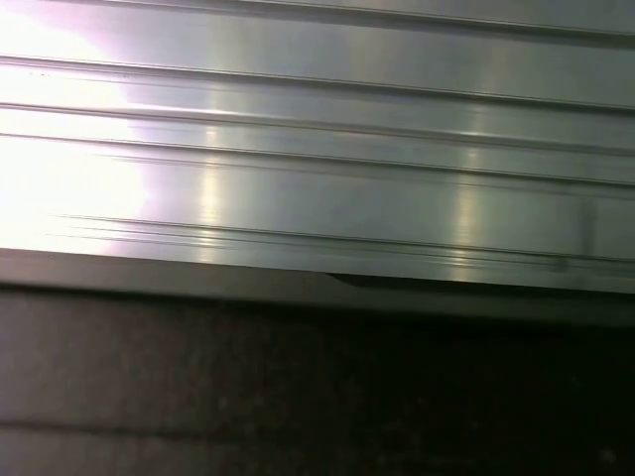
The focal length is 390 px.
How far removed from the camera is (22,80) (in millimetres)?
200

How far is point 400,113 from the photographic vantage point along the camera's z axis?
198 millimetres

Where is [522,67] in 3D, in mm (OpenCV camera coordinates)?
(105, -89, 197)

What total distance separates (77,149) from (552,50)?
247 mm

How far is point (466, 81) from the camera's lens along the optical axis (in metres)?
0.197

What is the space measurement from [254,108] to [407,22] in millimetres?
89

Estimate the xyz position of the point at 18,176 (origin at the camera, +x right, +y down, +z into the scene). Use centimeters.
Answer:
(-15.3, -3.5, 20.0)

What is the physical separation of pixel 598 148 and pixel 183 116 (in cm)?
21.0

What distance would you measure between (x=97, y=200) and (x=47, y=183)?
2.8 cm

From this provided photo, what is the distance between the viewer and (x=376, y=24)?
19.9 centimetres

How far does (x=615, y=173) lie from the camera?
19.4 cm

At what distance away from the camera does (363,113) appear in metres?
0.198

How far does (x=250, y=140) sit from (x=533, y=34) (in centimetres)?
15.3

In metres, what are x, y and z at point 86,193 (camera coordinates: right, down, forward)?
(-0.117, -0.026, 0.200)

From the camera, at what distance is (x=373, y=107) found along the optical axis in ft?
0.649

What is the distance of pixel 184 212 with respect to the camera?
0.651ft

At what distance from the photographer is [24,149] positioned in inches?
7.87

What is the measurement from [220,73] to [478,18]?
0.134 m
